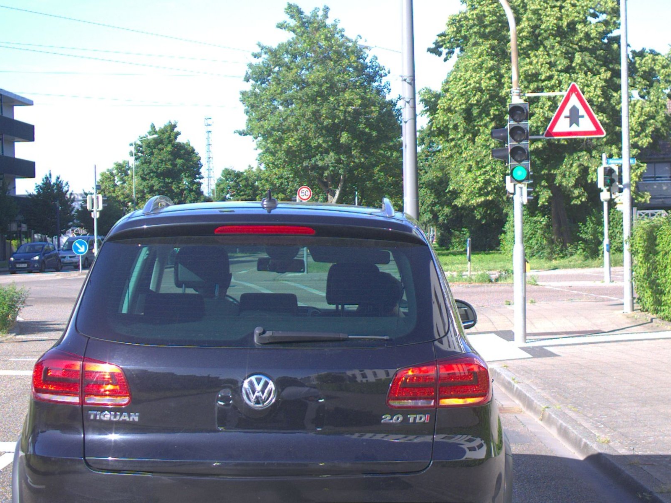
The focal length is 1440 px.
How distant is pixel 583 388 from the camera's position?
44.3 ft

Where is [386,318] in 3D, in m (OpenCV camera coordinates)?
(0.17, 0.23, 4.91)

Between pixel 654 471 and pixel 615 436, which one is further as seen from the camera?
pixel 615 436

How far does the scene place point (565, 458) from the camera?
10188 millimetres

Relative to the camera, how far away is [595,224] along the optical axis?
50328 millimetres

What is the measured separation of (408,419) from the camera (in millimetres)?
4781

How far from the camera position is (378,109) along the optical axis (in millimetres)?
66649

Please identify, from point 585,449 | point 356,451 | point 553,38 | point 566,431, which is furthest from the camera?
point 553,38

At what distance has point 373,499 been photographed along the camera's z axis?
4.73 metres

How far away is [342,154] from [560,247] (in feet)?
51.9

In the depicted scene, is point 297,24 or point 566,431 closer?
point 566,431

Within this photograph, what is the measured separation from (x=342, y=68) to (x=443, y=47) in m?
13.8

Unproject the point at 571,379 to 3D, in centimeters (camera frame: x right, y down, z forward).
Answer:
(236, 127, 1433)

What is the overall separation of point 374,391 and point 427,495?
38 cm

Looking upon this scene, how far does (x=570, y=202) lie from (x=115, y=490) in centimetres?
4788

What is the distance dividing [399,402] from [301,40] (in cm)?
6537

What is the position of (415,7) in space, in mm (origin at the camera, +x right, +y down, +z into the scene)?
(2866, -8699, 51564)

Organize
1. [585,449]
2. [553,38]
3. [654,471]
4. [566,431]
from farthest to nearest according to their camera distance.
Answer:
[553,38]
[566,431]
[585,449]
[654,471]

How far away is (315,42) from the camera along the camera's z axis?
226 ft

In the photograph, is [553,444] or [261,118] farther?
[261,118]

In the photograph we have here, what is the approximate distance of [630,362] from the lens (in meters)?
15.8

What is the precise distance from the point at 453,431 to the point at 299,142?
2460 inches

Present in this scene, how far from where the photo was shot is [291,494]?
15.6 feet
